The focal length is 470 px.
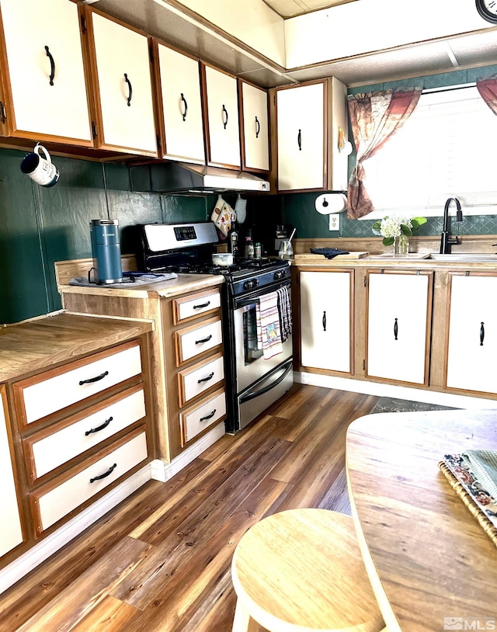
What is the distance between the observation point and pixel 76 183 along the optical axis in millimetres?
2439

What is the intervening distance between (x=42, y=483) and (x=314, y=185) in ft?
8.51

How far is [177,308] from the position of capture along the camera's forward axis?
229 cm

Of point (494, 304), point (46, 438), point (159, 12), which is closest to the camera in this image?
point (46, 438)

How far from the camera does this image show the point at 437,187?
3332 millimetres

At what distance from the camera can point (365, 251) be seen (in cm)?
347

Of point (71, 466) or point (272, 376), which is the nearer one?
point (71, 466)

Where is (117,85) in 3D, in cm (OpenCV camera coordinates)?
(-61, -107, 218)

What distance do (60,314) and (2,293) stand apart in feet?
1.09

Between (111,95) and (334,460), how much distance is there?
208 cm

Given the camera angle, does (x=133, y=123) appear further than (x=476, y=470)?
Yes

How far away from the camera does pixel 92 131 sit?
2.08 m

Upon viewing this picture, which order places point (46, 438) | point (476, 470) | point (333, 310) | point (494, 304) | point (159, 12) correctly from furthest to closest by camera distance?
point (333, 310), point (494, 304), point (159, 12), point (46, 438), point (476, 470)

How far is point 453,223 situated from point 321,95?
127 centimetres

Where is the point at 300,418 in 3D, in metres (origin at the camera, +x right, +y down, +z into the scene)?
(0.33, 0.65, 2.97)

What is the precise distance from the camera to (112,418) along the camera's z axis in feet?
6.68

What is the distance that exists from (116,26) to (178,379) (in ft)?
5.46

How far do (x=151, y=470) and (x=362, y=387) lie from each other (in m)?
1.66

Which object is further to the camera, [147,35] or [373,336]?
[373,336]

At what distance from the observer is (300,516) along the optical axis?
130 cm

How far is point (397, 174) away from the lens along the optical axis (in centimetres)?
345

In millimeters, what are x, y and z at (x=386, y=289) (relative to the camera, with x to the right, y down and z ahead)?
(901, -170, 3078)

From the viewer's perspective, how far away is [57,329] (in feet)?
6.82
